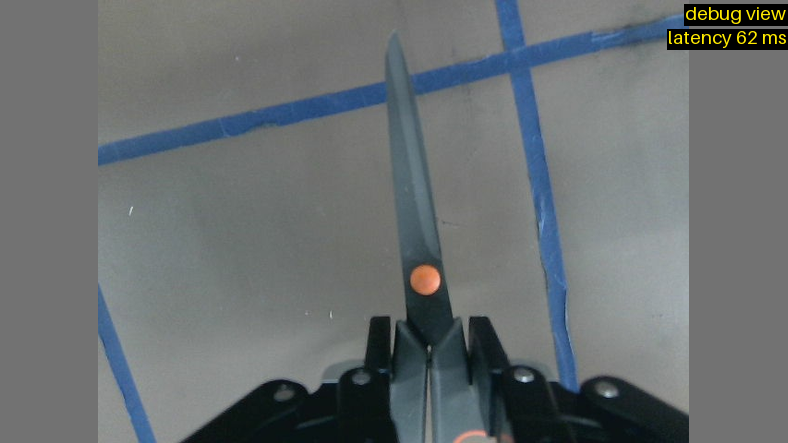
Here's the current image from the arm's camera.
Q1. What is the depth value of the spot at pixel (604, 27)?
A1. 209 millimetres

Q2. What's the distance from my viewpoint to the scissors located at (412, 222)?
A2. 144 millimetres

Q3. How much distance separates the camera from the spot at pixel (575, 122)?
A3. 217 millimetres

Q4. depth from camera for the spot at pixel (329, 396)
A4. 115 millimetres

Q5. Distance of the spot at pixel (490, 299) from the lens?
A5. 233 millimetres

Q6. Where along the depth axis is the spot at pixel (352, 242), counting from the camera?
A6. 227 millimetres

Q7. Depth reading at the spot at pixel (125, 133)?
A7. 217 millimetres

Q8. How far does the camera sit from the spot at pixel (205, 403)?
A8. 242 millimetres

